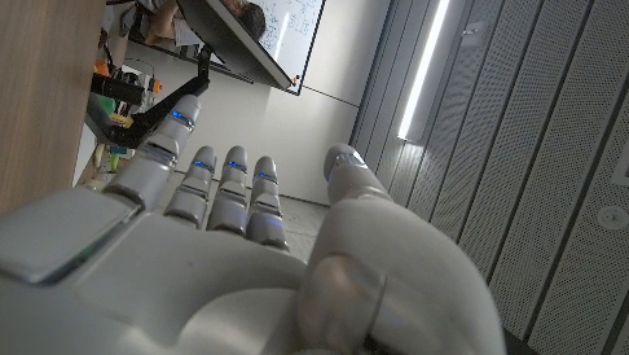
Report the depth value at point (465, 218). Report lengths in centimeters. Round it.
156 cm
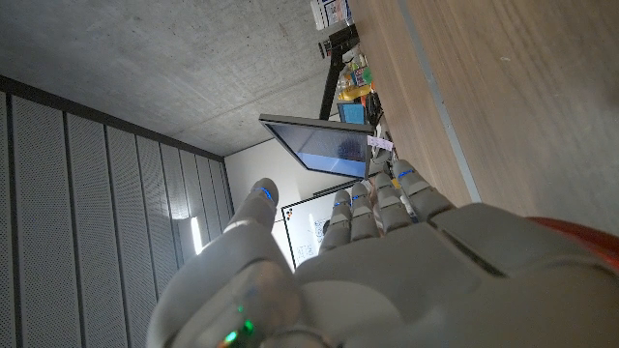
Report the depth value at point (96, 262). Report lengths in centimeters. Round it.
117 cm
